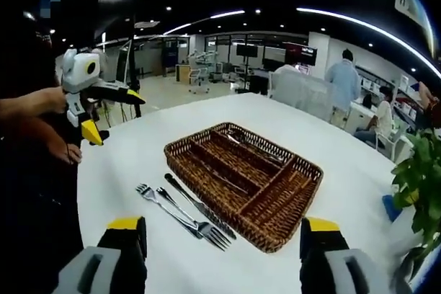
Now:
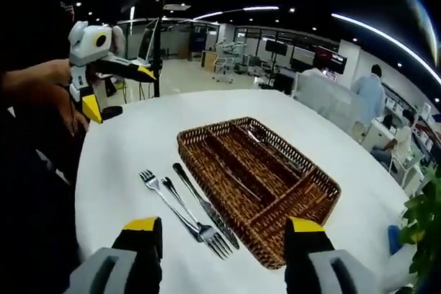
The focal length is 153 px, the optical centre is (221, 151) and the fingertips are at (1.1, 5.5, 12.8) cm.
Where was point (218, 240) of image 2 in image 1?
[216, 233]
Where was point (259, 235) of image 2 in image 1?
[252, 223]
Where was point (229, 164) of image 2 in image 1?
[215, 167]
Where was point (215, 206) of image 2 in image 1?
[208, 205]
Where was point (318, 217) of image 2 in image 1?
[305, 200]
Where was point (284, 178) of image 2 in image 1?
[267, 170]
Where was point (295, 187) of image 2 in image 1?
[278, 176]
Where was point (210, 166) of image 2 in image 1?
[197, 172]
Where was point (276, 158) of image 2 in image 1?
[256, 155]
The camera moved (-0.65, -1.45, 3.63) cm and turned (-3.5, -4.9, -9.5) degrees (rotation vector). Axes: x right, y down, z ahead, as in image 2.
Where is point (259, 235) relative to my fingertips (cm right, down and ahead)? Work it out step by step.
In image 1: (252, 223)
Lens distortion: too large to triangulate
Estimated depth ≈ 23.4 cm
Right of the camera ≈ 6.8 cm
Down from the camera ≈ 14.9 cm
From the fingertips = (right, down, depth) - fingertips = (6.8, 14.9, 23.4) - (1.1, 5.5, 12.8) = (5.7, 9.4, 10.6) cm
Is that point where the fingertips would close? no
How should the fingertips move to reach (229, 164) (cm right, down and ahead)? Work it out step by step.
In image 1: (215, 167)
Lens distortion: small
Corrected for the turn = (215, 167) rotated by (3.5, 4.9, 9.5) degrees = (226, 158)
Disparity in y = 158 - 164 = -6 px, too small to triangulate
Estimated depth ≈ 34.7 cm
Right of the camera = (x - centre x) × depth / focal length = (229 - 221) × 34.7 / 153 = 1.8 cm
Down from the camera = (y - centre y) × depth / focal length = (164 - 151) × 34.7 / 153 = 2.9 cm
From the fingertips = (right, down, depth) - fingertips = (1.8, 2.9, 34.7) - (1.1, 5.5, 12.8) = (0.7, -2.6, 21.9) cm
Is that point where the fingertips would close? no
